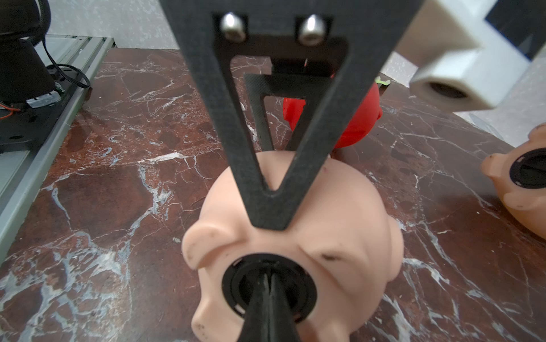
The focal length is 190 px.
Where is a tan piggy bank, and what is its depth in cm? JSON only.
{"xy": [338, 247], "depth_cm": 6.9}
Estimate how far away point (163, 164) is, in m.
0.22
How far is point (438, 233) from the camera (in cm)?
20.7
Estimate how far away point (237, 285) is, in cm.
8.9
